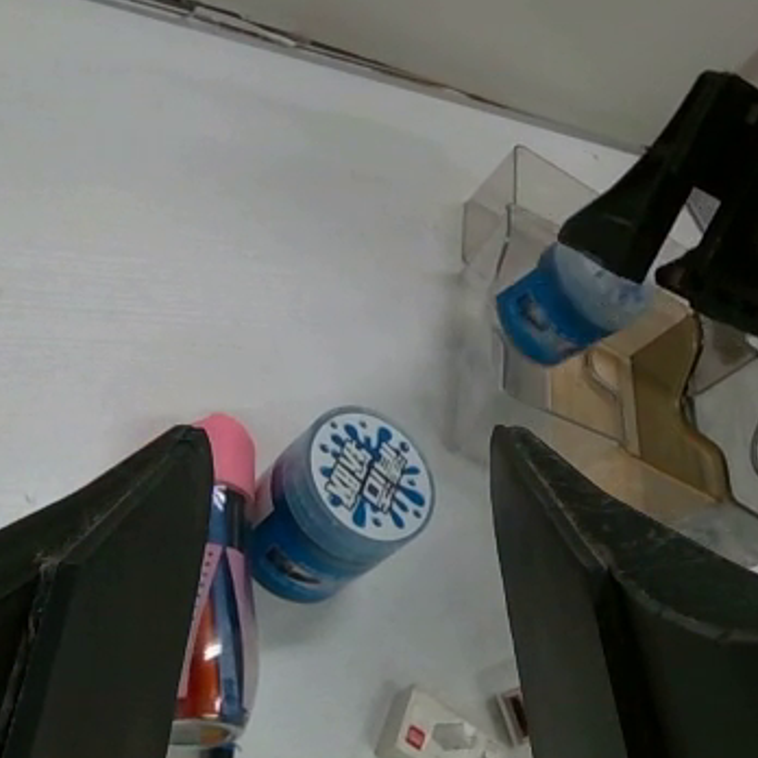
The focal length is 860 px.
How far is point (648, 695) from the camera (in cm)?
6.0
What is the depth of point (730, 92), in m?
0.371
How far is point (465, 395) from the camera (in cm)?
48.3
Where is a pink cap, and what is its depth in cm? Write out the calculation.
Pixel: (231, 445)
Endpoints: (218, 415), (246, 495)
Size in pixels = sqrt((246 - 218)^2 + (495 - 415)^2) = 85 px
Real size: about 3.8 cm
Distance from the camera = focal length * real size / size in pixels = 860 * 3.8 / 85 = 38.4 cm
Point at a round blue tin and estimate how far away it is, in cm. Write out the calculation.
Pixel: (343, 499)
Endpoints: (288, 450), (374, 565)
Size in pixels = sqrt((374 - 288)^2 + (565 - 450)^2) = 144 px
Real size: about 5.8 cm
Distance from the camera = focal length * real size / size in pixels = 860 * 5.8 / 144 = 34.6 cm
